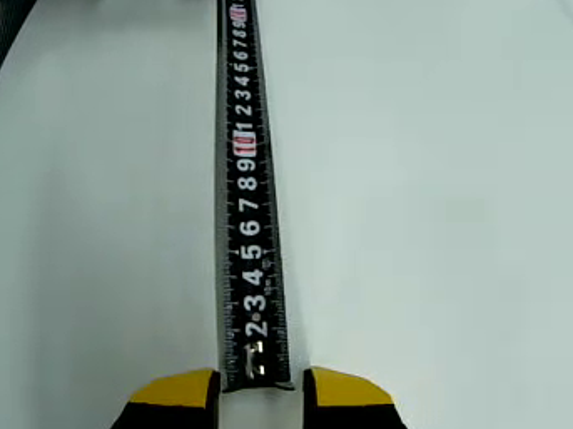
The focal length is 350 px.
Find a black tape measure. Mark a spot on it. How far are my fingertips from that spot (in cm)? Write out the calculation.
Where the fingertips would meet: pixel (271, 355), depth ≈ 12.5 cm
Black tape measure: pixel (251, 269), depth ≈ 12.5 cm
Forward = object depth - fingertip depth = 12.5 - 12.5 = 0.0 cm
Right of the fingertips ≈ -0.7 cm
Down from the fingertips ≈ -3.5 cm
Straight-line distance = sqrt(forward^2 + right^2 + down^2) = sqrt(0.0^2 + (-0.7)^2 + (-3.5)^2) = 3.6 cm
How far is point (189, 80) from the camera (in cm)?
18.6
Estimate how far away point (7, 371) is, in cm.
12.8
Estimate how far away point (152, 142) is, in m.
0.172
